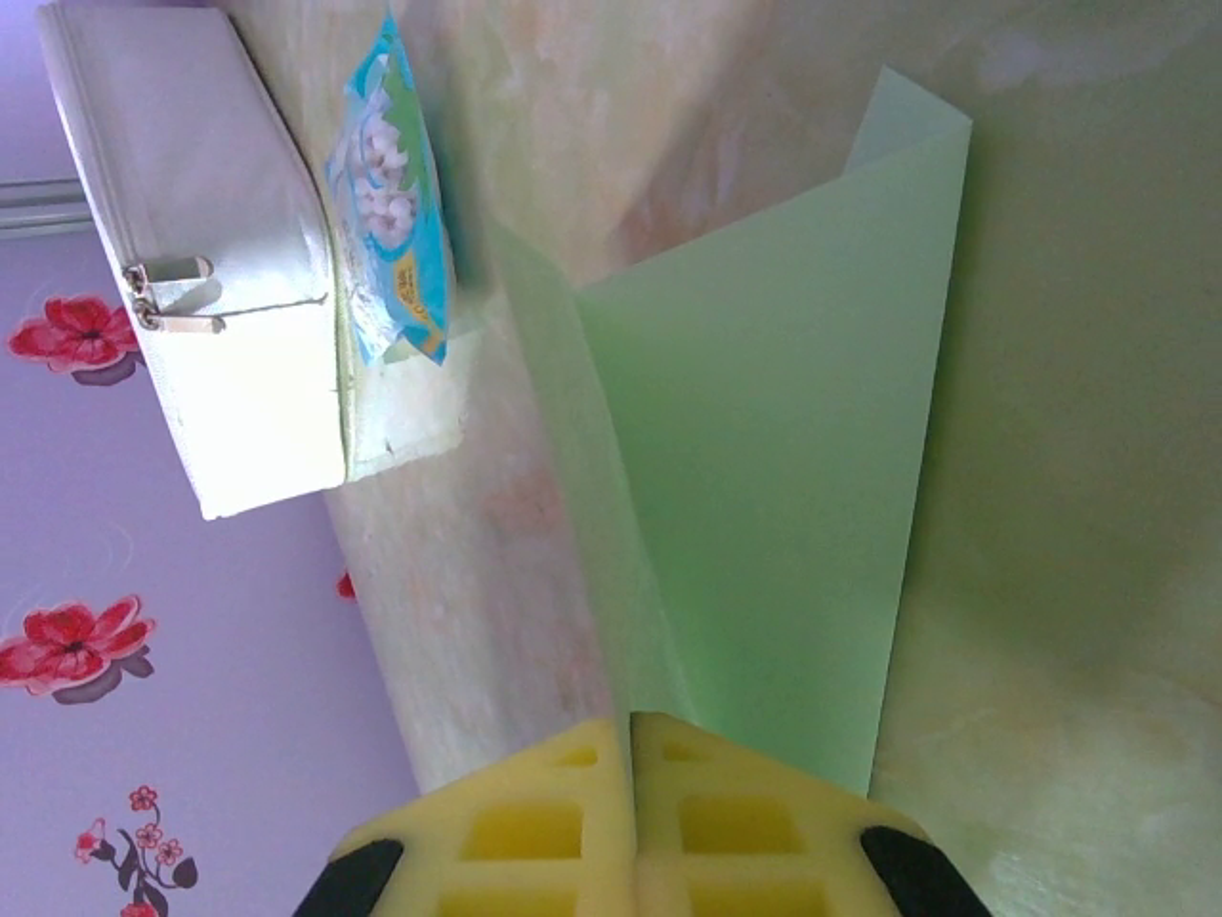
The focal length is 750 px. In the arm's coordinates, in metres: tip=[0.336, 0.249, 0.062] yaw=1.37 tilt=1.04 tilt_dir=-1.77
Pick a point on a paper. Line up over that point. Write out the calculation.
Paper: at (783, 478)
Going straight down, the gripper lands at: (888, 626)
Error right in the picture ≈ -0.017 m
Error up in the picture ≈ 0.020 m
Picture right, in the arm's axes = (cos(yaw), sin(yaw)) = (cos(1.37), sin(1.37)) = (0.199, 0.980)
Picture up, in the arm's axes = (-sin(yaw), cos(yaw)) = (-0.980, 0.199)
Move = error right × picture right + error up × picture up = -0.017 × (0.199, 0.980) + 0.020 × (-0.980, 0.199) = (-0.023, -0.013) m
Goal = tip + move = (0.336, 0.249) + (-0.023, -0.013) = (0.313, 0.236) m
Distance to move = √((-0.023)² + (-0.013)²) = 0.026 m
Lined up already (within 0.02 m)? 0.026 ≥ 0.02, so no
